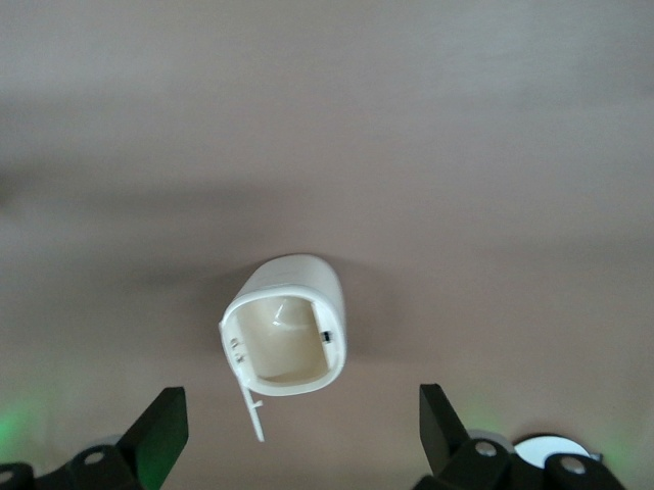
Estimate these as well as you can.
The approach depth from the fingertips to the trash can located at x=296, y=281 is about 10.7 inches.
In the photo, the trash can located at x=296, y=281 is found to the left of the gripper.
